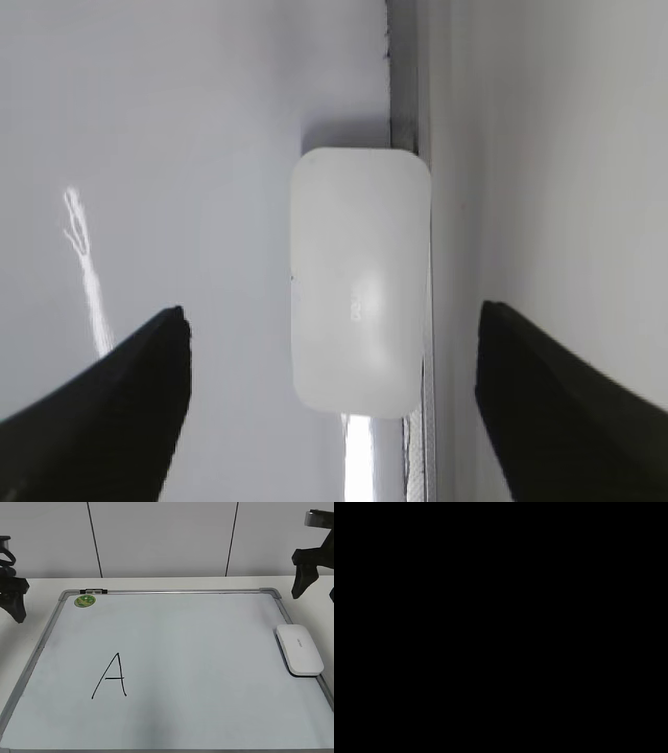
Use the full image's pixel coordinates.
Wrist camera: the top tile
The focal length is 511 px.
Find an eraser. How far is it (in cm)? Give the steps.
Position in the image: (360, 283)
Edge pixels: (355, 414), (361, 148)
Apparent size = √((361 - 355)² + (414 - 148)²) = 266 px
True size ≈ 13.2 cm
Distance from the camera = focal length · true size / apparent size = 511 · 13.2 / 266 = 25.4 cm
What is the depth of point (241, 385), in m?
0.29
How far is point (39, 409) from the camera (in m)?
0.08
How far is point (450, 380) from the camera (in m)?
0.28
